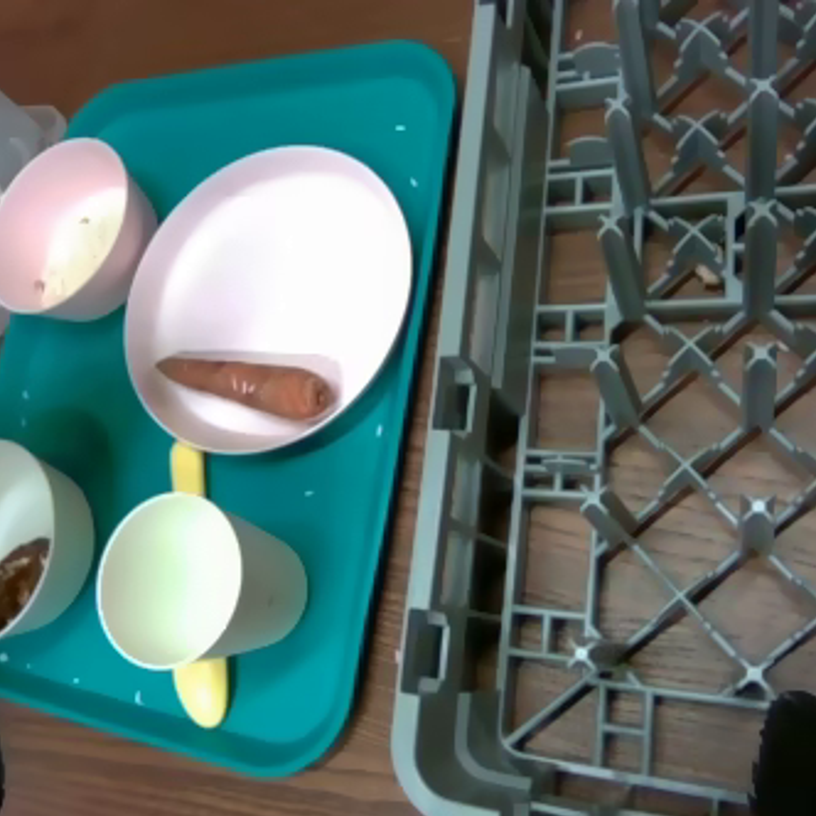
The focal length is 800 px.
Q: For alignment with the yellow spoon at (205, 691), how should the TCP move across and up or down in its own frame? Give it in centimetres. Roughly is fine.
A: left 9 centimetres, down 22 centimetres
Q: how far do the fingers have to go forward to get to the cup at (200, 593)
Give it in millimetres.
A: 228 millimetres
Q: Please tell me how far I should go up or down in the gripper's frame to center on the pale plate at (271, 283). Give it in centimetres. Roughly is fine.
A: down 4 centimetres
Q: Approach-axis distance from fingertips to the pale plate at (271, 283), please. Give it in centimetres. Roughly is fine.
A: 39 centimetres
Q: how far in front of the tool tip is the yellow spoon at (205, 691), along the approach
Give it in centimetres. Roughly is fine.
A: 25 centimetres
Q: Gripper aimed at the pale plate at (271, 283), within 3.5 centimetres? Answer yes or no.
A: no
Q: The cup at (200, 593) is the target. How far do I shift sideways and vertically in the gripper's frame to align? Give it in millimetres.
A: left 81 millimetres, down 143 millimetres
